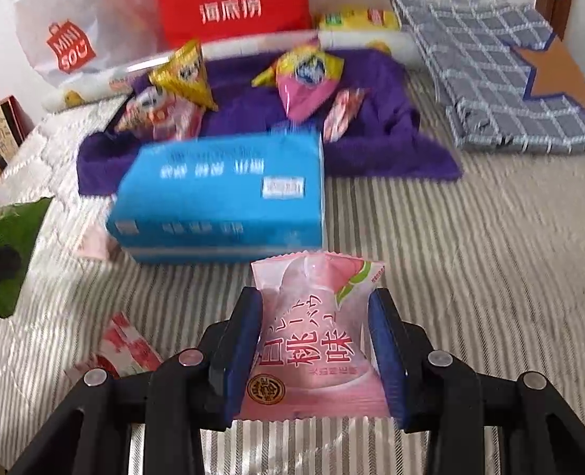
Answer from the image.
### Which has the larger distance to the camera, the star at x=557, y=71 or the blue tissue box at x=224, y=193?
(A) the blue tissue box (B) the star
B

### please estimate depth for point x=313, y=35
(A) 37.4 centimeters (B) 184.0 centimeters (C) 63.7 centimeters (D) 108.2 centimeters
A

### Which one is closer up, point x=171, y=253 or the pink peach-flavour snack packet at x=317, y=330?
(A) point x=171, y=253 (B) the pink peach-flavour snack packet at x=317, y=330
B

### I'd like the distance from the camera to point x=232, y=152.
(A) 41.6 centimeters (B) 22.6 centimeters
B

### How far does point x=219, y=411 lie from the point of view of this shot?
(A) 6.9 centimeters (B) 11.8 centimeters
A

